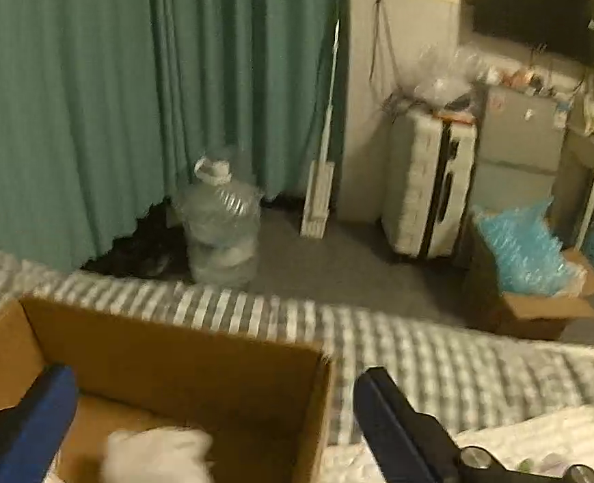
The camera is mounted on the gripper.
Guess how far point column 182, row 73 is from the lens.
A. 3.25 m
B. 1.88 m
B.
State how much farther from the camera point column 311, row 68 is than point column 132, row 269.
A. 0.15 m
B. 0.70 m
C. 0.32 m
C.
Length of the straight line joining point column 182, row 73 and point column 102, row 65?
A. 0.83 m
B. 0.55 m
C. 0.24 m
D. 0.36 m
B.
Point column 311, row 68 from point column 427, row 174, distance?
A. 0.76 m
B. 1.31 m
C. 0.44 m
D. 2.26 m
A.
